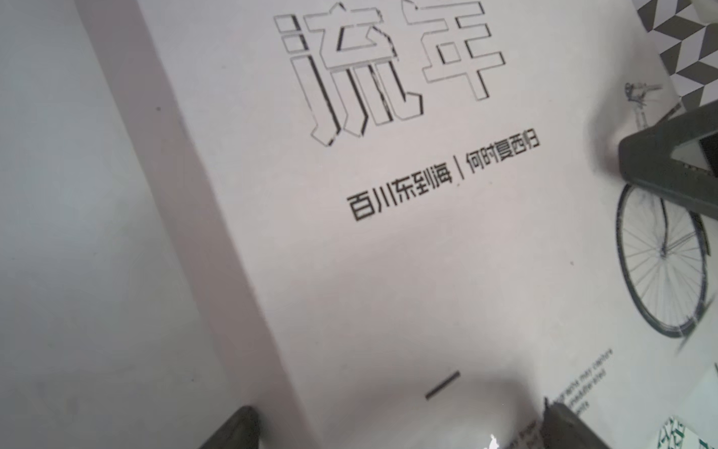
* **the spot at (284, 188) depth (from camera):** 7.6 cm
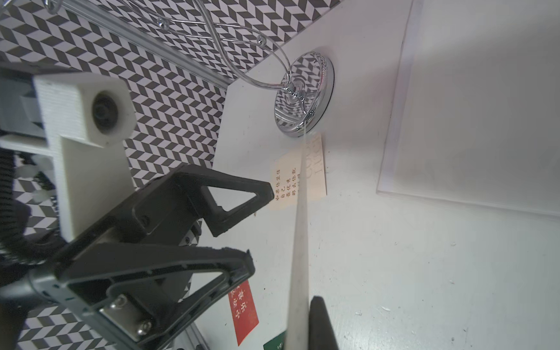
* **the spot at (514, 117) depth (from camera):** 17.7 cm
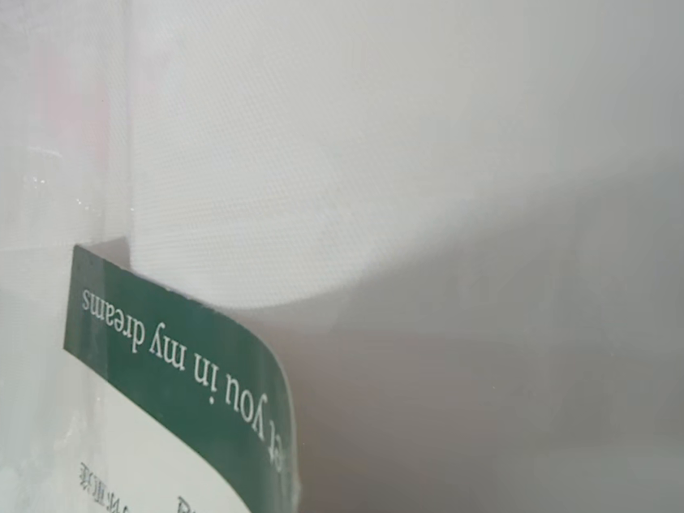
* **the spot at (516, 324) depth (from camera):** 10.7 cm
